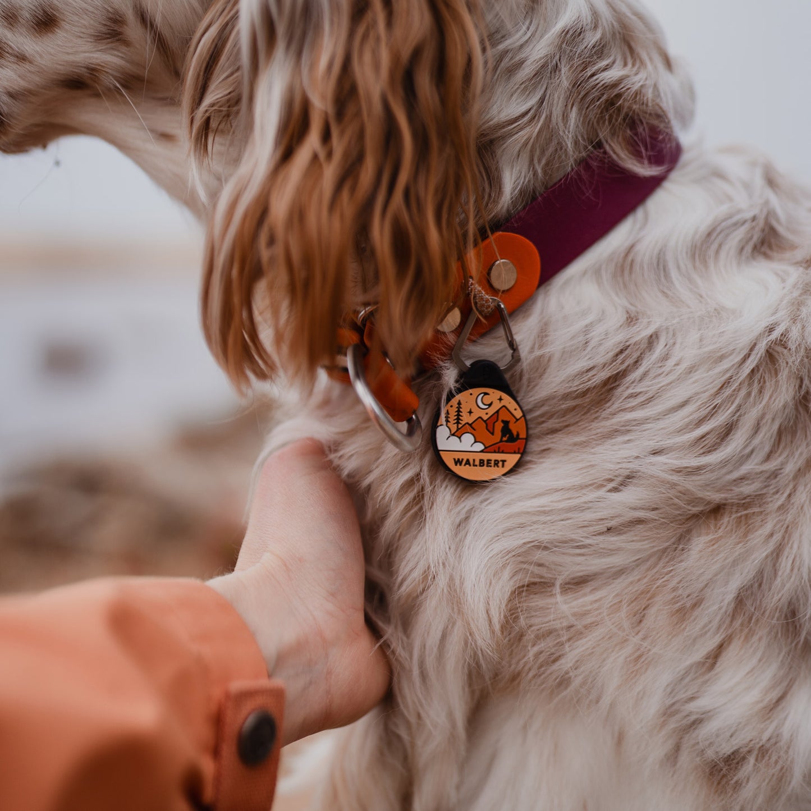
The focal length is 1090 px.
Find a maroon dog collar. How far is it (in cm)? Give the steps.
Location: (501, 297)
Opposite edges: (392, 440), (650, 129)
Apparent size = sqrt((650 - 392)**2 + (440 - 129)**2) = 404 px
Real size ~ 13.9 cm
Distance = focal length * real size / apparent size = 1090 * 13.9 / 404 = 37.5 cm
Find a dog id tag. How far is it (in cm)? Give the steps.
Location: (480, 426)
Opposite edges: (475, 480), (486, 360)
Apparent size = sqrt((486 - 475)**2 + (480 - 360)**2) = 121 px
Real size ~ 4.1 cm
Distance = focal length * real size / apparent size = 1090 * 4.1 / 121 = 36.9 cm
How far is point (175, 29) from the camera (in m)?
0.404
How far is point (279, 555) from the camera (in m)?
0.390
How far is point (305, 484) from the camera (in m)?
0.402
